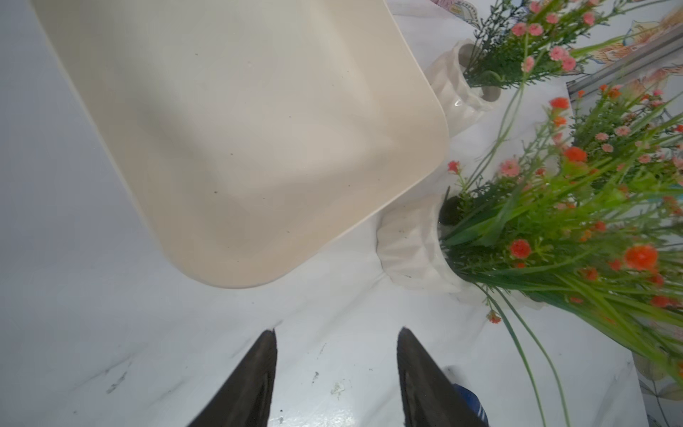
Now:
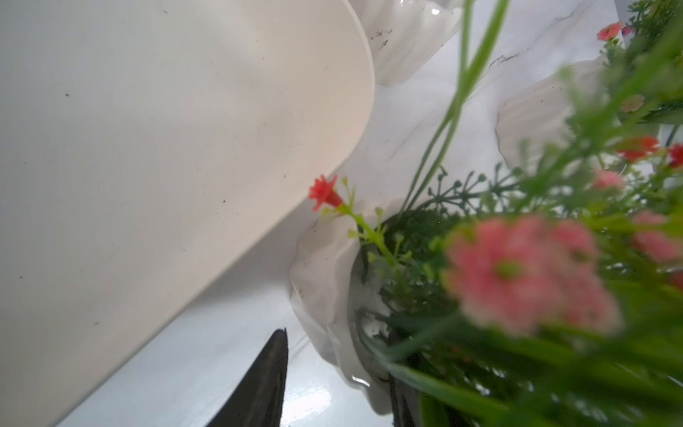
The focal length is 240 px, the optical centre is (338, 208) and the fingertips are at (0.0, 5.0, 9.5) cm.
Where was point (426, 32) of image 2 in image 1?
[464, 119]
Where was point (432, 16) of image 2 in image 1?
[470, 113]
